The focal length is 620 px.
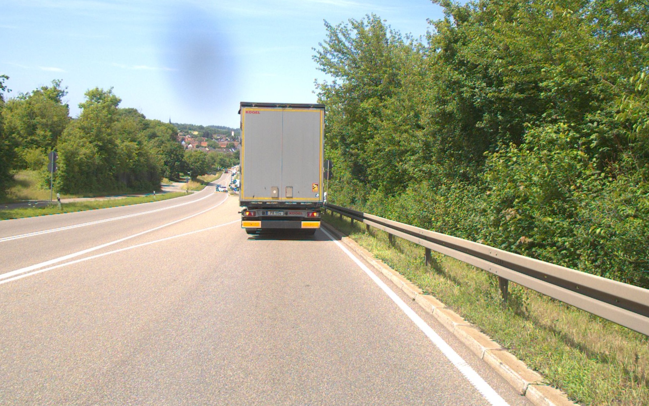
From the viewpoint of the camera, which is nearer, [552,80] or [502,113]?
[552,80]

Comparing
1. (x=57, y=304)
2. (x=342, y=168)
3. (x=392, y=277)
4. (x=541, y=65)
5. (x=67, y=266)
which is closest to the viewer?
(x=57, y=304)

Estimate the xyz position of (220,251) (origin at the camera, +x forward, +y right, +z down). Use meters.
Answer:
(15.07, -2.55, 1.12)

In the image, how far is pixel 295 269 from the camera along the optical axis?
11.9 metres

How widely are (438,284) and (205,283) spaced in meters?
3.65

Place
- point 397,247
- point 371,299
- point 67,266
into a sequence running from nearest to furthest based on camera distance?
point 371,299, point 67,266, point 397,247

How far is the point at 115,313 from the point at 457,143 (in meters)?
14.1

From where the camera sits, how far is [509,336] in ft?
19.5

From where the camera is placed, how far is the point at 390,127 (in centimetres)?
2640

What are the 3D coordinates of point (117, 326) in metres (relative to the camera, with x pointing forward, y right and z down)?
(6.80, -2.28, 1.29)

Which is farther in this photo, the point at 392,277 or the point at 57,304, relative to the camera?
the point at 392,277

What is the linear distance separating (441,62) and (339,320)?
10.7 metres

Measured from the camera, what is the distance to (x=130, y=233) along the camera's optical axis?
20.3 metres

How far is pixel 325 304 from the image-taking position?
8313 millimetres

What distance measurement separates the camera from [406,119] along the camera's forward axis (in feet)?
88.2

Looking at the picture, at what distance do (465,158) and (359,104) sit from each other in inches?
520

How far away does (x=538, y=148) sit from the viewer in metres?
12.4

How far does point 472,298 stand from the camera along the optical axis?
25.3ft

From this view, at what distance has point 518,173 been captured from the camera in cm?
1190

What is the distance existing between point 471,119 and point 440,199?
348cm

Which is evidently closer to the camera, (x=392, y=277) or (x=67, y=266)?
(x=392, y=277)

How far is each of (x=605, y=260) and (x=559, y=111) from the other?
378 centimetres

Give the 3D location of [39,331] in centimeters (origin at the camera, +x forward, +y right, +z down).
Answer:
(647, -299, 129)
